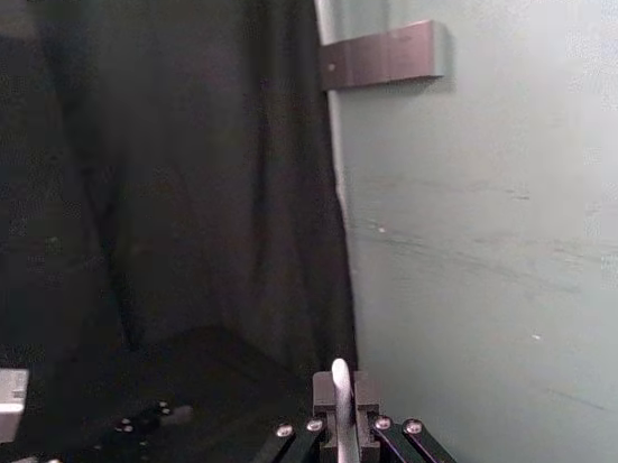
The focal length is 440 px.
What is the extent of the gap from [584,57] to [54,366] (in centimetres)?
100.4

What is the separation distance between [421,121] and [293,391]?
0.517m

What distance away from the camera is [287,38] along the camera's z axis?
0.873 m

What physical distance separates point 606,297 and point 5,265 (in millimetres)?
951

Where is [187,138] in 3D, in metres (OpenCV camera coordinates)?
(-0.235, -0.181, 0.856)

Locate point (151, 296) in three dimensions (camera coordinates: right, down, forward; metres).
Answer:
(-0.319, 0.132, 0.903)

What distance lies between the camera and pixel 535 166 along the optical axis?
665 mm

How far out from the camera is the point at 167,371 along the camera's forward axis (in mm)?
814

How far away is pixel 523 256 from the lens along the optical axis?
28.14 inches

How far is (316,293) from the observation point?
3.326 ft

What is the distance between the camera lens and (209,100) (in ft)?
2.802

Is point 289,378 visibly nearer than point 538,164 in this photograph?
No

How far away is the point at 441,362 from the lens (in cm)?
89.8

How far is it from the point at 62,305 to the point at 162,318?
0.192 meters

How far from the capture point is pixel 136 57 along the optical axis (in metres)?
0.780

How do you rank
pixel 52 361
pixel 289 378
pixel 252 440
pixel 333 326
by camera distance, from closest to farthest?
pixel 252 440 → pixel 289 378 → pixel 52 361 → pixel 333 326

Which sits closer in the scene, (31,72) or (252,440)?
(252,440)

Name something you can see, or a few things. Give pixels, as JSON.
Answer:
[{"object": "spoon handle", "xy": [343, 415]}]
